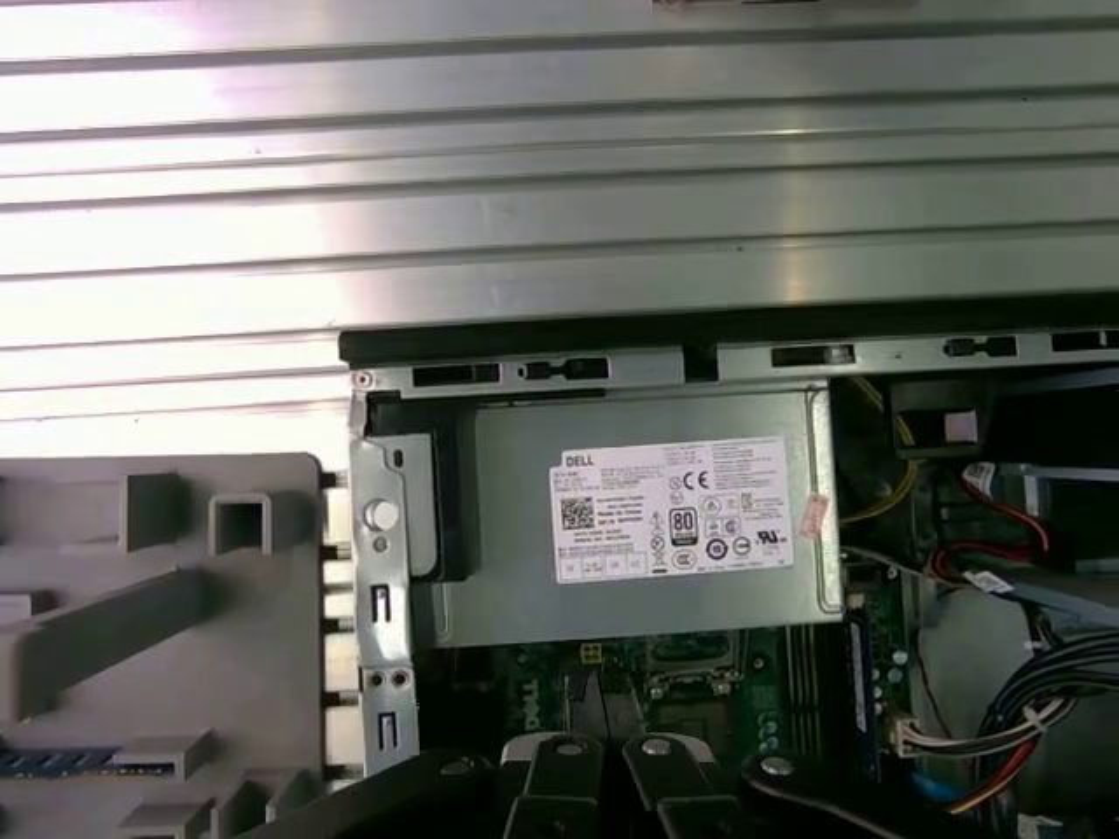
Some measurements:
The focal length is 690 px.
Hey, how would you shift the tray at (159,612) so it ends up where the labelled power supply at (647,526) is? Use the camera's left/right, up/down and forward/back. Give it in centimetres. Count left and down and forward as positive. Answer: (-22.1, -5.7, -10.6)
Is the gripper opening of 5 centimetres wide enough to fit around the labelled power supply at (647,526)? Answer: no
